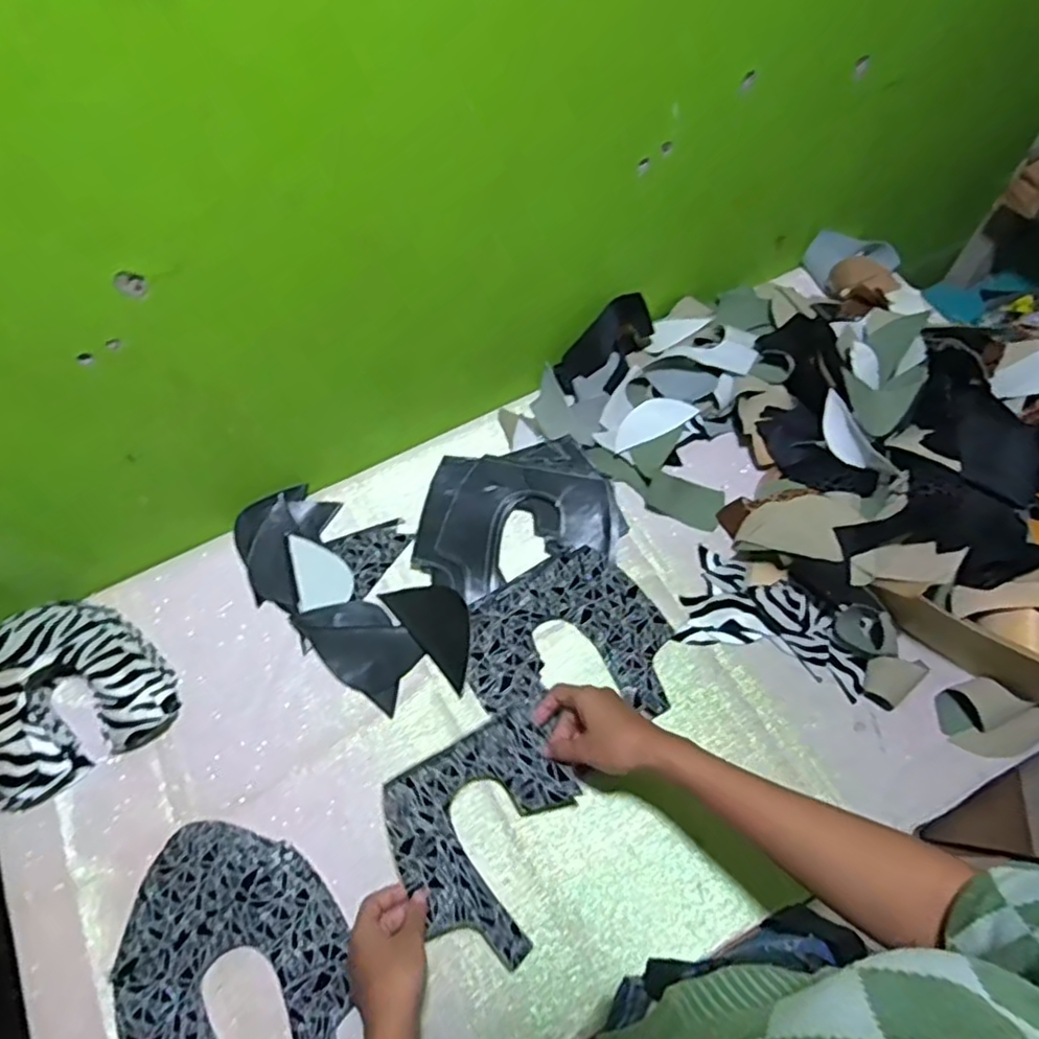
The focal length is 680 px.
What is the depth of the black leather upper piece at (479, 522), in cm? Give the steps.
Edges: (412, 557), (613, 489)
Actual size: about 23.5 cm
Size in the image = sqrt((613 - 412)^2 + (557 - 489)^2) = 212 px
Depth = focal length * actual size / size in the image = 680 * 23.5 / 212 = 75.4 cm
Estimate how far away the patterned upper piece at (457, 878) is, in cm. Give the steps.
Edges: (399, 774), (517, 969)
Actual size: about 20.1 cm
Size in the image = sqrt((517 - 399)^2 + (969 - 774)^2) = 228 px
Depth = focal length * actual size / size in the image = 680 * 20.1 / 228 = 59.9 cm
